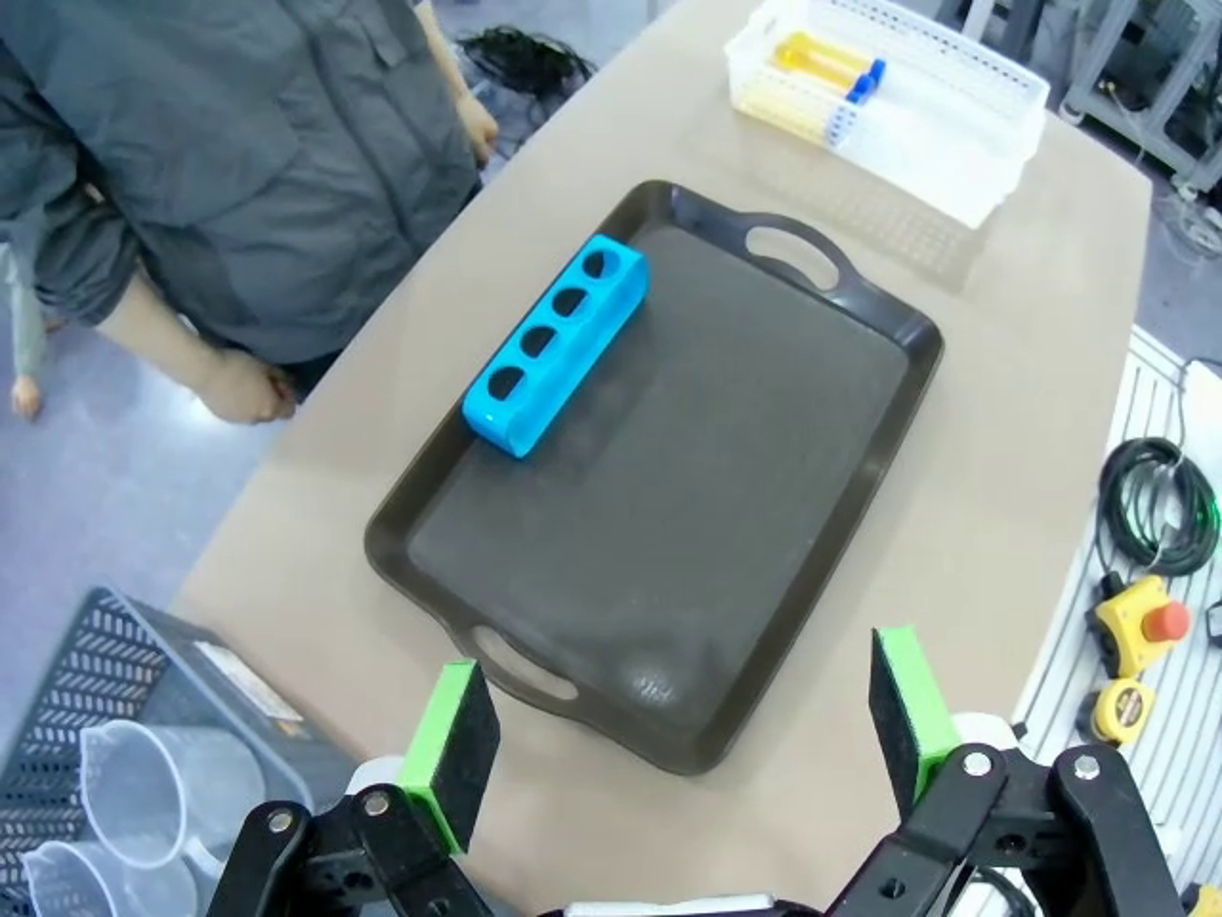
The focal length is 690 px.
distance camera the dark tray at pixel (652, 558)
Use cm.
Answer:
approximately 47.7cm
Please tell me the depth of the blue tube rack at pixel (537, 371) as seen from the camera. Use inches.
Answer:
approximately 18.2in
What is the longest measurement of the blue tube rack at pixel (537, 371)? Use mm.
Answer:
approximately 172mm
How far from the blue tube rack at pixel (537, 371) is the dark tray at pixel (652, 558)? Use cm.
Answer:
approximately 15.0cm
